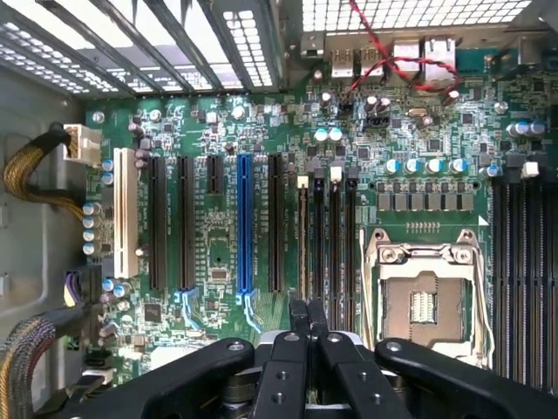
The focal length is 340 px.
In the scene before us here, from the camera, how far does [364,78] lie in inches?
8.48

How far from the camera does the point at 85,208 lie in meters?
0.232

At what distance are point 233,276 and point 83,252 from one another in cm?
10.8

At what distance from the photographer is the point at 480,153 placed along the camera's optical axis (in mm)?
217

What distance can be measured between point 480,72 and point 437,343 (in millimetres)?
175

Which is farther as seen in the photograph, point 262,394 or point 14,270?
point 14,270

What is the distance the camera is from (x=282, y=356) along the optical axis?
97 mm

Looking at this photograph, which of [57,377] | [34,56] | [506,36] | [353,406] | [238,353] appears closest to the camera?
[353,406]

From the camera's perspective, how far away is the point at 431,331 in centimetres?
21.9

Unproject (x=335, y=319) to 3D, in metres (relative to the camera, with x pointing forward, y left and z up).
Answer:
(0.223, -0.037, -0.069)

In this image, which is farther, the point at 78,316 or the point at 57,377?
the point at 57,377

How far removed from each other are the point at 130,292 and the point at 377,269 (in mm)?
169

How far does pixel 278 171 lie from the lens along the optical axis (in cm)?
21.9

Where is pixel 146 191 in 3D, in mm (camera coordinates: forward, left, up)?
(236, 91, 15)

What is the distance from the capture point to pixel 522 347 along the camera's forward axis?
0.214 meters

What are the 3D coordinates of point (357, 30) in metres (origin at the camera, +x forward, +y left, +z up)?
(0.188, -0.044, 0.101)

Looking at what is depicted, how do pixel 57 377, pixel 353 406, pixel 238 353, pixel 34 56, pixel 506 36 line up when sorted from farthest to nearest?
pixel 57 377 → pixel 506 36 → pixel 34 56 → pixel 238 353 → pixel 353 406

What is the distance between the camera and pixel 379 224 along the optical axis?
0.732ft

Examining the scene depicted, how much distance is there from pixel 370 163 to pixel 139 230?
0.163m

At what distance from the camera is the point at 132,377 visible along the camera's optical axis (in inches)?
9.39

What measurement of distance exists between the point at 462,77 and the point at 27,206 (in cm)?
27.9

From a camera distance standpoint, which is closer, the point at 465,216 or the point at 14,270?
the point at 14,270

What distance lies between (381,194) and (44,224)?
0.698ft
